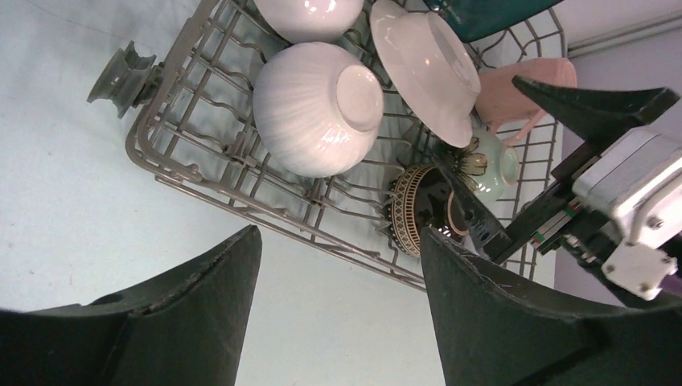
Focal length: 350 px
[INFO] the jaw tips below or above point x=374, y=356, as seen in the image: above
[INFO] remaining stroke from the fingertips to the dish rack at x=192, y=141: 11 cm
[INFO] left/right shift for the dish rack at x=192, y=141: left 11 cm
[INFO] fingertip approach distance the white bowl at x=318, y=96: 13 cm
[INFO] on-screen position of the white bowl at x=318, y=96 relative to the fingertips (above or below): above
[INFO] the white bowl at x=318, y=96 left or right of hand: left
